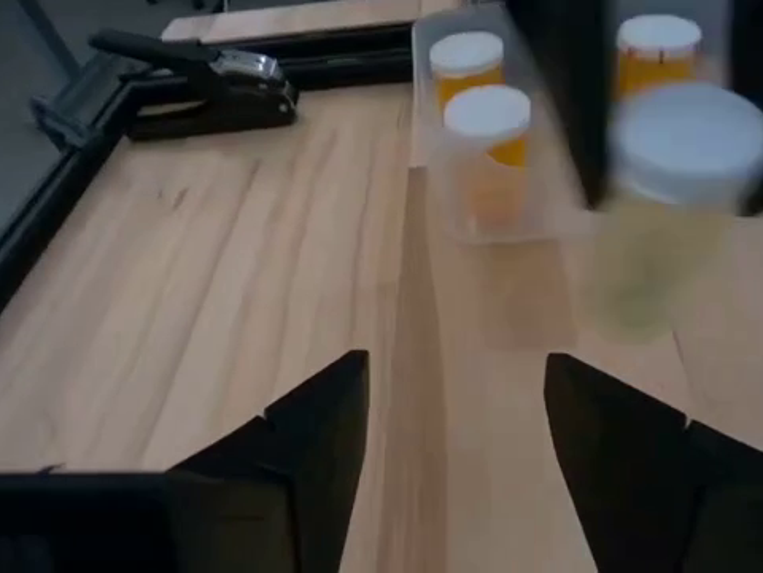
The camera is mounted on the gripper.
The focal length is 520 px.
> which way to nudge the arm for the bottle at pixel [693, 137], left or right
right
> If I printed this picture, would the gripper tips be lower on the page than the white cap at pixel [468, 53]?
yes
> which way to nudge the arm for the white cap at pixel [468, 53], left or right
right
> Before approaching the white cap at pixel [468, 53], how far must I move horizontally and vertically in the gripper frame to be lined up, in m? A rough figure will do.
right: 0.02 metres; up: 0.08 metres
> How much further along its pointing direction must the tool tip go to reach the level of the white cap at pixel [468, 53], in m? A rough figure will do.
~0.24 metres
